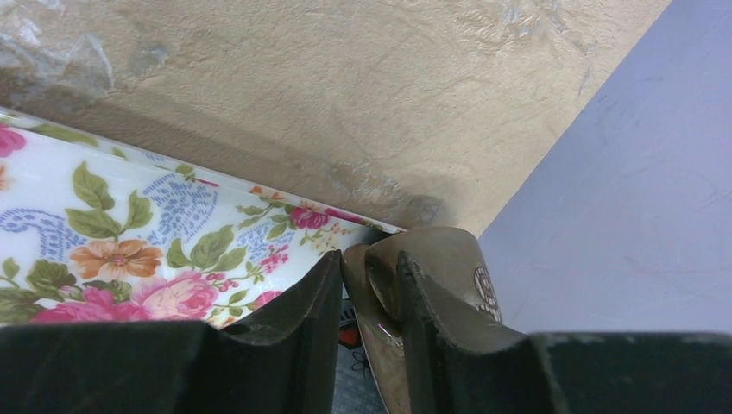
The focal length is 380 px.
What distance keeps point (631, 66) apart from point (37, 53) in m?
0.26

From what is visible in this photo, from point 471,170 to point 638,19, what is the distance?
100 millimetres

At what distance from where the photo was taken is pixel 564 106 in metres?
0.18

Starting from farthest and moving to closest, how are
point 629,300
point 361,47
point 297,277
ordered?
point 629,300, point 297,277, point 361,47

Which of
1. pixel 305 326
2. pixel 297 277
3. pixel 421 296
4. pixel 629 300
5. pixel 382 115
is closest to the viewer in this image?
pixel 305 326

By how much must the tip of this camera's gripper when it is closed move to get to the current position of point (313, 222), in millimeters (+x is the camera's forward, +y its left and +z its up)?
(8, 23, 22)

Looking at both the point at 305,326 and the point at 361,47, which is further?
the point at 361,47

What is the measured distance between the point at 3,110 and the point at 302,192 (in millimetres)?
86

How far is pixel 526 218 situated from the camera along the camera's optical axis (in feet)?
0.82

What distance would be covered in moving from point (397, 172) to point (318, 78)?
58mm

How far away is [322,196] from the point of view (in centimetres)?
15.2

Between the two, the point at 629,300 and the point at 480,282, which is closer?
the point at 480,282

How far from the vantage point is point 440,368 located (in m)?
0.06

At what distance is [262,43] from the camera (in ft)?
0.35

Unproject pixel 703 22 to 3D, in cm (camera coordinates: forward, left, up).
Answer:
(18.8, -16.7, 9.6)

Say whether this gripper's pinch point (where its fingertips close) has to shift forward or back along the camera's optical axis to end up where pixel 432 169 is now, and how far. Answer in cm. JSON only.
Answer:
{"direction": "forward", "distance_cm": 2.4}

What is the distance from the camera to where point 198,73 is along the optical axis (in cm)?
10.3

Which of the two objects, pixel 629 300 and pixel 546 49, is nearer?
pixel 546 49

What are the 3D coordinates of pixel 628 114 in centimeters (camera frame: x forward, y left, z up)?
(20.9, -14.4, 5.5)

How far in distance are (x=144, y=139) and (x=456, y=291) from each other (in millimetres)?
119

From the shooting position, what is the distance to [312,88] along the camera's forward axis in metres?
0.12

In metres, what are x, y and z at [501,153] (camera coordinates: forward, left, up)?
(0.186, -0.064, 0.029)

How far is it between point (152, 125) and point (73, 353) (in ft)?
0.30

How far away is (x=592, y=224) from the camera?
219 mm

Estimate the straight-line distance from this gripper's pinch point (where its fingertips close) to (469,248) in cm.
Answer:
4.7

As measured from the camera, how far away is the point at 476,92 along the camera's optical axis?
6.02 inches

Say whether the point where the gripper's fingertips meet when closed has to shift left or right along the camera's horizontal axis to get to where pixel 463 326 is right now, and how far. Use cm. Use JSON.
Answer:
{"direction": "right", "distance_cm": 2.0}
